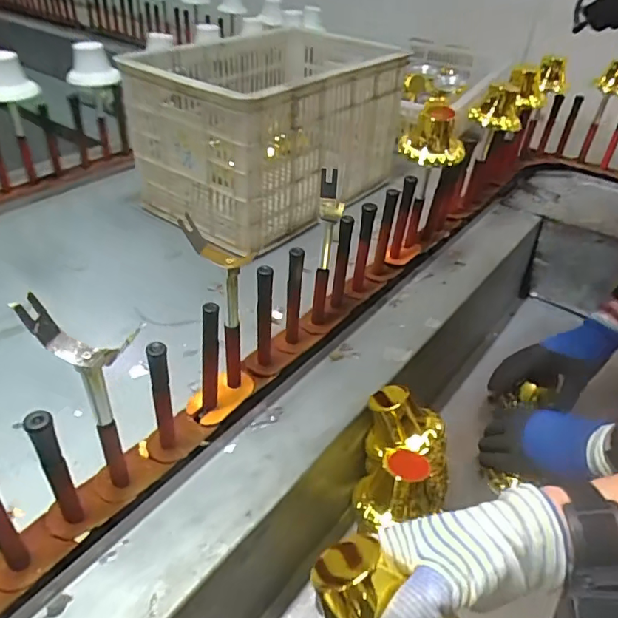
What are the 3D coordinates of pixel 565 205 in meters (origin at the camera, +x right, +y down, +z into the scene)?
(0.536, -0.216, 1.099)

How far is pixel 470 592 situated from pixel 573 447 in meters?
0.448

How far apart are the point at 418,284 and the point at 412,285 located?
0.48 inches

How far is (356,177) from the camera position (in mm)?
1031

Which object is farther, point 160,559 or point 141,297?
point 141,297

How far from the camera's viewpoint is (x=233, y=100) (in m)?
0.718

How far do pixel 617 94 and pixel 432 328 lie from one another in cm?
80.0

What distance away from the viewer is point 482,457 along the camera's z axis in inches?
30.25

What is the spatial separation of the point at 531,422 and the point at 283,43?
0.806 m

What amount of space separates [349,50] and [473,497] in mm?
838

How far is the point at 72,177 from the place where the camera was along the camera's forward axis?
1047mm

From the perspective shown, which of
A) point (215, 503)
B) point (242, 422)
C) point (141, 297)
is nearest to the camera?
point (215, 503)

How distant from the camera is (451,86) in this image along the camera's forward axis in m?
1.367

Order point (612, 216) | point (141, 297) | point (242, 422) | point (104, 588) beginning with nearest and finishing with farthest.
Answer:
point (104, 588) < point (242, 422) < point (141, 297) < point (612, 216)

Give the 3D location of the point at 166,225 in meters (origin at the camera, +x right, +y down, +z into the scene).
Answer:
(-0.253, -0.149, 0.933)

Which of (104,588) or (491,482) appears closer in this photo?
(104,588)

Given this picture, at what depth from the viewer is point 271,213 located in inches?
34.04

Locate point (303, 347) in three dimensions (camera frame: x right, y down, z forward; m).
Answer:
(-0.007, 0.050, 0.680)

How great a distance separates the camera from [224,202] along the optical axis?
2.753ft

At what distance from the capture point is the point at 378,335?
73.9 cm

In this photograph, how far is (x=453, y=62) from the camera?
150.4 centimetres

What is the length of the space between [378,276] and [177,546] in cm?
47.4

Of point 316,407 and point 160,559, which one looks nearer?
point 160,559
